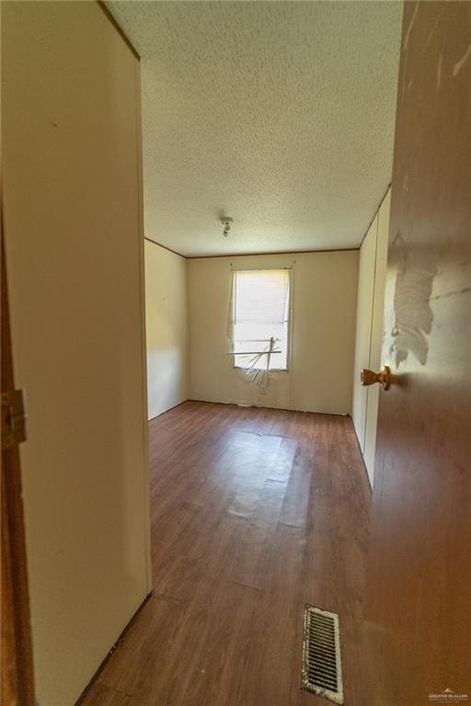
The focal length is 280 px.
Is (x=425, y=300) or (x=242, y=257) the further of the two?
(x=242, y=257)

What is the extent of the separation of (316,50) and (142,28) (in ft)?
2.19

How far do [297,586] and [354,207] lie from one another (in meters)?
2.86

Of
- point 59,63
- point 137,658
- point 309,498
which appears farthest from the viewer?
point 309,498

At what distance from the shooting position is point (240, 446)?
3113mm

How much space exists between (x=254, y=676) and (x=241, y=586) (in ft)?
1.19

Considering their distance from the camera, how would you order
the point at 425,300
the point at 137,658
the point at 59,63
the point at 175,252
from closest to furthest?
the point at 425,300, the point at 59,63, the point at 137,658, the point at 175,252

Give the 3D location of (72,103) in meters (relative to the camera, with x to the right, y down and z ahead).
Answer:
(-0.48, -0.74, 0.83)

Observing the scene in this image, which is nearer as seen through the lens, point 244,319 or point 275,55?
point 275,55

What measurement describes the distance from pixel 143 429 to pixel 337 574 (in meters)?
1.30

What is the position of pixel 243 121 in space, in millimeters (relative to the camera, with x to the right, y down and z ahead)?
(41, -1223, 1473)

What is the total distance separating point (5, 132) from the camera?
0.64 m

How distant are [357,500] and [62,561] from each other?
2.00 m

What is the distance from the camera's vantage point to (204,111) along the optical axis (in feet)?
4.61

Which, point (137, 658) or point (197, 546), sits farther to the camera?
point (197, 546)

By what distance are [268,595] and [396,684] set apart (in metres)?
0.86

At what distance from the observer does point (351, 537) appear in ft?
5.76

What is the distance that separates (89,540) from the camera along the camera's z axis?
964mm

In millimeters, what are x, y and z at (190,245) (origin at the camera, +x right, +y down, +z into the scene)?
(-629, -1512, 3932)

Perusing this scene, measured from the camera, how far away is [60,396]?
83cm

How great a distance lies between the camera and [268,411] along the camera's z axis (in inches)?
172

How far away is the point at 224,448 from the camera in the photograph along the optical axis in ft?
10.0

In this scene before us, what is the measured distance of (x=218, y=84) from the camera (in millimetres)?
1244
